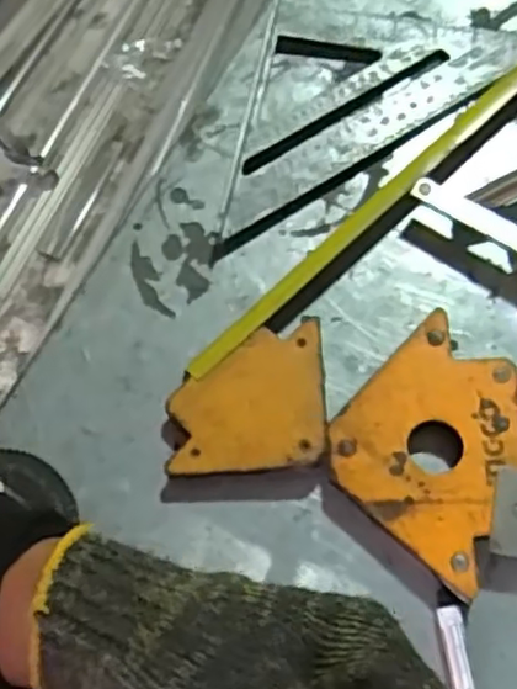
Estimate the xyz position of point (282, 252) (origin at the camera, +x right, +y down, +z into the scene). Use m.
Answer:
(0.014, -0.055, 0.493)

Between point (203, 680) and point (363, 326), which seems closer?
point (203, 680)

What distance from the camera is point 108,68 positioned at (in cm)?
154.2

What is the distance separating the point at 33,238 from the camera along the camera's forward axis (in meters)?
1.467

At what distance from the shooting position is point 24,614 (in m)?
0.269

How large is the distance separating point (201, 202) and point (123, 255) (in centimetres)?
5.8

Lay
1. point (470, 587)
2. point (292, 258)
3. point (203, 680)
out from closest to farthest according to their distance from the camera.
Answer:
point (203, 680) < point (470, 587) < point (292, 258)

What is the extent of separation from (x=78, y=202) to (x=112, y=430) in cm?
108.0

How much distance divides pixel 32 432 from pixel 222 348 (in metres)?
0.116

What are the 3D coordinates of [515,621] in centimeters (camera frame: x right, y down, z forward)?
(12.7, 13.7, 40.4)

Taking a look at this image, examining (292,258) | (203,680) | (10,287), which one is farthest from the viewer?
(10,287)

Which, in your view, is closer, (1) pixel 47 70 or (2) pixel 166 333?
(2) pixel 166 333

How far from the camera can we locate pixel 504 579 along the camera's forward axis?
418 mm

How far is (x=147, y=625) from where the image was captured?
0.249 meters

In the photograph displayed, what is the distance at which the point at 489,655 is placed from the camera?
400 mm

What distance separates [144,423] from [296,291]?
0.112 m

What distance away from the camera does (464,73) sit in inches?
20.57

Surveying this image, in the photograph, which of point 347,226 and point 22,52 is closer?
point 347,226

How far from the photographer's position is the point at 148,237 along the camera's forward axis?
0.502m

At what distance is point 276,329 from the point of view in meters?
0.464

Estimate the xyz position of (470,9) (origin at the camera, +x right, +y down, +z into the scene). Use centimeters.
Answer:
(13.9, -21.9, 54.6)

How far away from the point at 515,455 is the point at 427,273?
118mm

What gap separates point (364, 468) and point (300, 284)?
112mm
